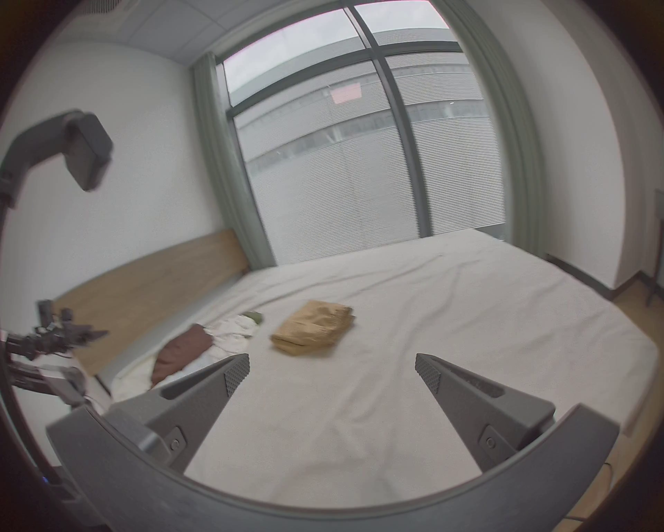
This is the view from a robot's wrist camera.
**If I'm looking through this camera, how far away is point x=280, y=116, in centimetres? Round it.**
125 cm

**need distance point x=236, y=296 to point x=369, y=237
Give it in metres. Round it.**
1.12 m

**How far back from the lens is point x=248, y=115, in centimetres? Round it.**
129 cm

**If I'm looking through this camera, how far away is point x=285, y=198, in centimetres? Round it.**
151 cm

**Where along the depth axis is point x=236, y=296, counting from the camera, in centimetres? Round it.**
111 cm

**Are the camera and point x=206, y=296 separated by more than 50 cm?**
yes

